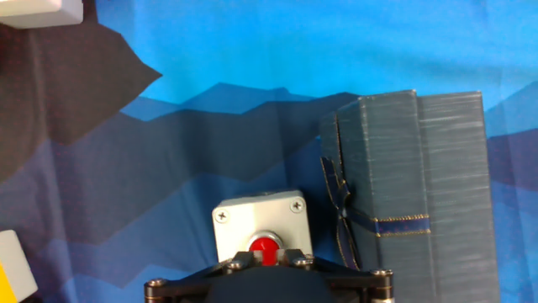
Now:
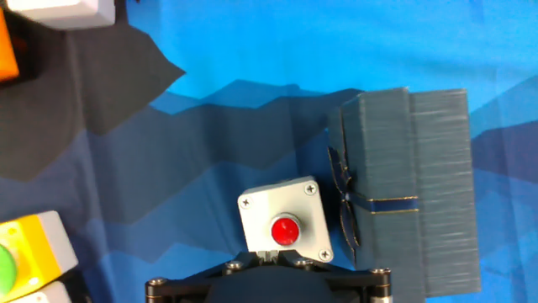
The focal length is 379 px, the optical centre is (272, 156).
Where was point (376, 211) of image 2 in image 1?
[381, 233]
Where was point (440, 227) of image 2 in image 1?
[454, 251]
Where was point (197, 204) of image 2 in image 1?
[175, 222]
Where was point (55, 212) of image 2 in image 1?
[13, 231]
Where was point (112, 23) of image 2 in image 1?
[79, 21]
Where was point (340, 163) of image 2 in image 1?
[336, 175]
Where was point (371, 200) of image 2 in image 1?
[375, 220]
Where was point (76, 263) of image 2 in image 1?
[35, 288]
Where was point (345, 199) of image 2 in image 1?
[343, 215]
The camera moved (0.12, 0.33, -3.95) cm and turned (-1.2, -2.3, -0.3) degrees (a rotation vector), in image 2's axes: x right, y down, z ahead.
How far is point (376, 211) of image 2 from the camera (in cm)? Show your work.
In image 1: (381, 233)
Lens distortion: small
Corrected for the turn = (381, 233) rotated by (1.2, 2.3, 0.3) degrees = (397, 226)
Shift in x = 397 − 376 = 21 px
Pixels from centre = 397 − 272 = 125 px
Depth = (focal length × move right − pixels from centre × move ahead) / shift = (379 × 0.12 − 125 × (-3.95)) / 21 = (45.48 − (-493.75)) / 21 = 539.23 / 21 = 25.7 cm
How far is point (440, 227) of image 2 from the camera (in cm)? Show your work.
In image 1: (454, 251)
Lens distortion: small
Corrected for the turn = (454, 251) rotated by (1.2, 2.3, 0.3) degrees = (472, 245)
Shift in x = 472 − 440 = 32 px
Pixels from centre = 472 − 272 = 200 px
Depth = (focal length × move right − pixels from centre × move ahead) / shift = (379 × 0.12 − 200 × (-3.95)) / 32 = (45.48 − (-790)) / 32 = 835.48 / 32 = 26.1 cm
